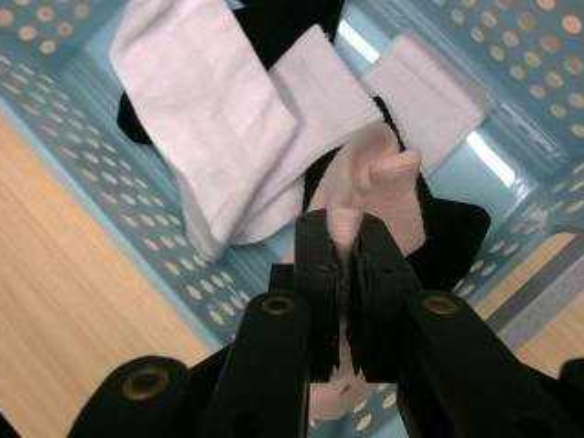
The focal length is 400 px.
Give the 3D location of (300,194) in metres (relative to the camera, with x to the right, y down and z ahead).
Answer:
(0.005, -0.014, 0.226)

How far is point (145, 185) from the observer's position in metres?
0.236

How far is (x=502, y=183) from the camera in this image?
0.230 metres

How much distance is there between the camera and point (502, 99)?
0.229m

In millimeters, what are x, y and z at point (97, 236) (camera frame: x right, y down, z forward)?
(-126, 11, 260)

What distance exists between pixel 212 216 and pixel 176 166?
0.140 feet

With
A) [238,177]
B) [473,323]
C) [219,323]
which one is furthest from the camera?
[238,177]

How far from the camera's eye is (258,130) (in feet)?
0.712

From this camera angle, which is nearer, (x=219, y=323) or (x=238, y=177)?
(x=219, y=323)

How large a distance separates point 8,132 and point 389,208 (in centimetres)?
26.4

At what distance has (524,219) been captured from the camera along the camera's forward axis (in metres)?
0.211

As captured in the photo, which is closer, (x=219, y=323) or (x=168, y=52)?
(x=219, y=323)

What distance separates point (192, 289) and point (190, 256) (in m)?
0.029

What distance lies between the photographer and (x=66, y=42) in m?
0.250

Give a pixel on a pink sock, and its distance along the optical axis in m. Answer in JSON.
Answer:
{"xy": [380, 187], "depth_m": 0.140}

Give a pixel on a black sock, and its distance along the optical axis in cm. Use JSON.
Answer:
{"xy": [451, 234], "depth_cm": 21.8}

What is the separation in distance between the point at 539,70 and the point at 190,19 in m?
0.200

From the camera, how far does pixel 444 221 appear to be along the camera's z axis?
8.75 inches

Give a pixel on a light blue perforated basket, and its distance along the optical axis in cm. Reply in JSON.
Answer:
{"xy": [31, 117], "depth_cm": 18.8}

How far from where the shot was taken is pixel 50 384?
10.31 inches
